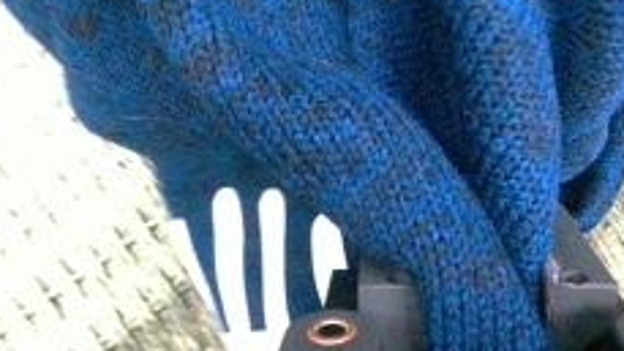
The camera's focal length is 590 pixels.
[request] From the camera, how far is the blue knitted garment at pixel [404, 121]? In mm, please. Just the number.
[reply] 79
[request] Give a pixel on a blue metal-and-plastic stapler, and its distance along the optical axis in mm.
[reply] Not in view
